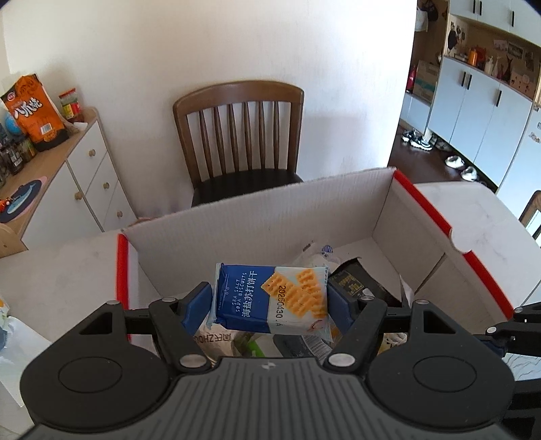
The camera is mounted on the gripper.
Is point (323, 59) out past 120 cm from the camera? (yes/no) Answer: no
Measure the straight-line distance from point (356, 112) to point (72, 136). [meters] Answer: 1.09 m
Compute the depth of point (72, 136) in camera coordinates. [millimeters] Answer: 569 mm
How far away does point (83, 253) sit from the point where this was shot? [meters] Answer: 0.30 m
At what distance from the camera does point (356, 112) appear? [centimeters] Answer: 98 cm
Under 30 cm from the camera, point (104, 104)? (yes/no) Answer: no
